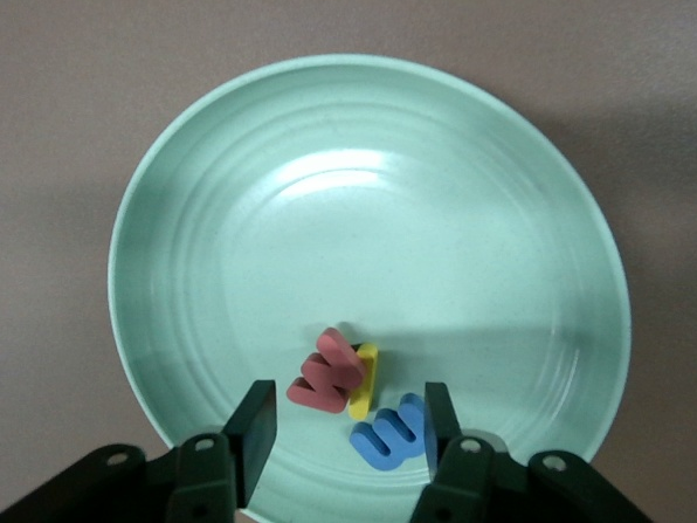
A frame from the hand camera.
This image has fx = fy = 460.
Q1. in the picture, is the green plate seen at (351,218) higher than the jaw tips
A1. yes

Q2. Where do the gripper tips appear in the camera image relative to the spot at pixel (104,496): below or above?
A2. above

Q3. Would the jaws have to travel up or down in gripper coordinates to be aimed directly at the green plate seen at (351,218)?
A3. up

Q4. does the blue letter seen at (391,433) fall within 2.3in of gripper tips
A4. yes

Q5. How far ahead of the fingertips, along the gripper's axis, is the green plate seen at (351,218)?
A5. 2.5cm

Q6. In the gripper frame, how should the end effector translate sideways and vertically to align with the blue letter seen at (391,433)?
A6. right by 1.6cm / down by 2.1cm

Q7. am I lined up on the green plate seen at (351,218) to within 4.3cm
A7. no

